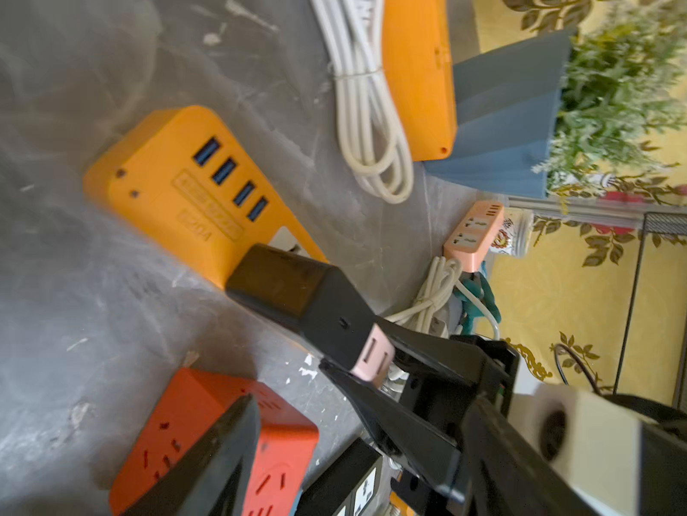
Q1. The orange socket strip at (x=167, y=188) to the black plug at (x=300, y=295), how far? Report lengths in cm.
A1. 6.0 cm

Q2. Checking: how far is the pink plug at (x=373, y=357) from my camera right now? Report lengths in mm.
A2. 150 mm

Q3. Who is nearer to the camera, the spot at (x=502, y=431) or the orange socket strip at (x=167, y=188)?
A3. the spot at (x=502, y=431)

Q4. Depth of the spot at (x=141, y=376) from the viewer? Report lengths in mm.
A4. 142 mm

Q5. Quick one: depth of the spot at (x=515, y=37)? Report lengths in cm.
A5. 39.1 cm

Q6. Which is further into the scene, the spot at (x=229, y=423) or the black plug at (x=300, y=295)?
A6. the black plug at (x=300, y=295)

